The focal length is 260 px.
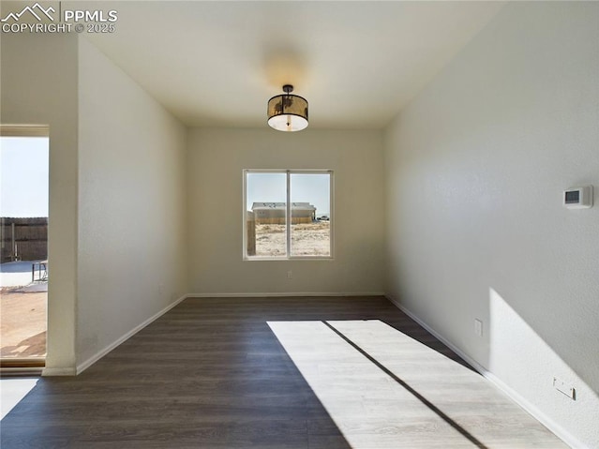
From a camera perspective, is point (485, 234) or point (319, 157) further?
point (319, 157)

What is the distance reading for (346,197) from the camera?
4272mm

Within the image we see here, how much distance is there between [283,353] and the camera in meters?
2.37

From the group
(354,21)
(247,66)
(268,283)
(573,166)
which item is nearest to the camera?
(573,166)

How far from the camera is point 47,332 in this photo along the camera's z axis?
6.72ft

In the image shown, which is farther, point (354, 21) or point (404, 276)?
point (404, 276)

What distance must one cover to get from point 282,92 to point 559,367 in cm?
327

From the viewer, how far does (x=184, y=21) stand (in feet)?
6.39

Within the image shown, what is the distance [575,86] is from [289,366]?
2617 millimetres

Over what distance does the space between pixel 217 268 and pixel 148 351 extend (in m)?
1.84

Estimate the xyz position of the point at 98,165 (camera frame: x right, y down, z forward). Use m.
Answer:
(-1.79, -0.53, 2.29)

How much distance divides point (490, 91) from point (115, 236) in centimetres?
350

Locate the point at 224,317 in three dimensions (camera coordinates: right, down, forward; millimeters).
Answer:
(-961, 1191, 3295)

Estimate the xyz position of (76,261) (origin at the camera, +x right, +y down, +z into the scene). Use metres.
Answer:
(-1.78, 0.30, 2.05)

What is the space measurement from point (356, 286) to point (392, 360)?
2.02 m

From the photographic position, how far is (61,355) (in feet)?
6.73

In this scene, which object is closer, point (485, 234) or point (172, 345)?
point (485, 234)

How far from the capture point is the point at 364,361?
7.36ft

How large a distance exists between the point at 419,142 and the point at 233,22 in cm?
231

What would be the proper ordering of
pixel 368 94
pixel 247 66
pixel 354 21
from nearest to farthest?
pixel 354 21 → pixel 247 66 → pixel 368 94

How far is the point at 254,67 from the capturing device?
2.51m

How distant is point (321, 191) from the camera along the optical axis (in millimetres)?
4363

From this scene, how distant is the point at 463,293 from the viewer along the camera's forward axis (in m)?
2.29
